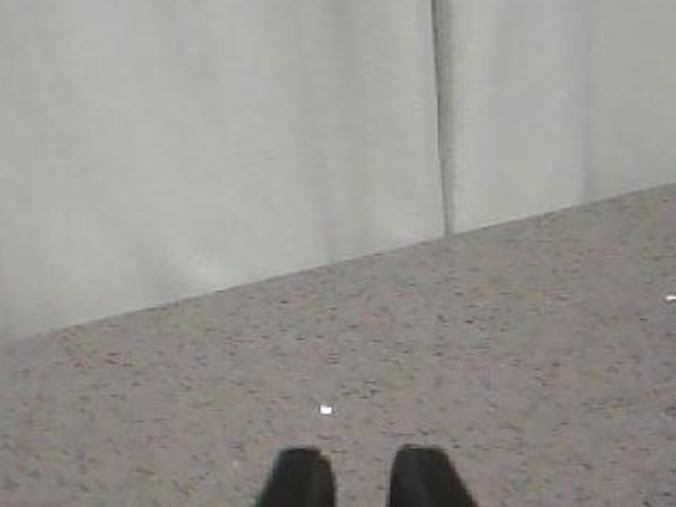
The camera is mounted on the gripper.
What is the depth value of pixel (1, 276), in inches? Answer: 21.6 in
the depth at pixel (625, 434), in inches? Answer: 18.7 in
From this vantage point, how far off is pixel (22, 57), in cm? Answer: 50.1 cm
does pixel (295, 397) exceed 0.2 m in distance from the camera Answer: yes
